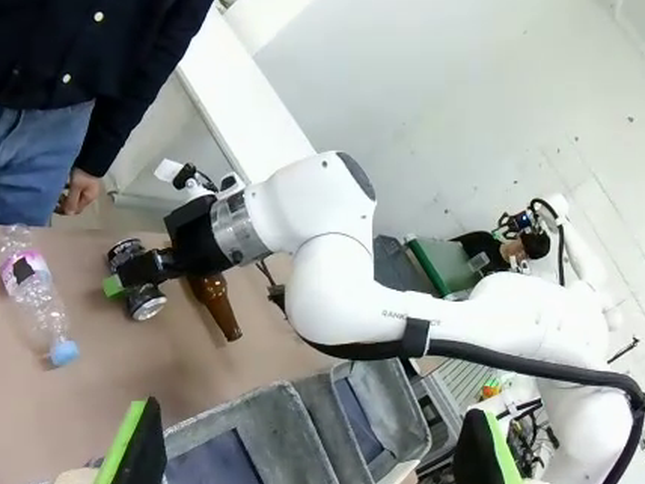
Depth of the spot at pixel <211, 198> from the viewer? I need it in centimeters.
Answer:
Approximately 65.2 cm.
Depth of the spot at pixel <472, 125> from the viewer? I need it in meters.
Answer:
That's 3.370 m.
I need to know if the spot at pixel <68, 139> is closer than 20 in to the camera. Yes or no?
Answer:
no
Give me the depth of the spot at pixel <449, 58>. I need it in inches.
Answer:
The depth is 119.7 in.
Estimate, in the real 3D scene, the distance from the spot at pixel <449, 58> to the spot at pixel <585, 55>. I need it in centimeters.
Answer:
~91.9 cm
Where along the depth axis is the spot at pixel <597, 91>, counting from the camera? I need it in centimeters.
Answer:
Depth: 301.3 cm.
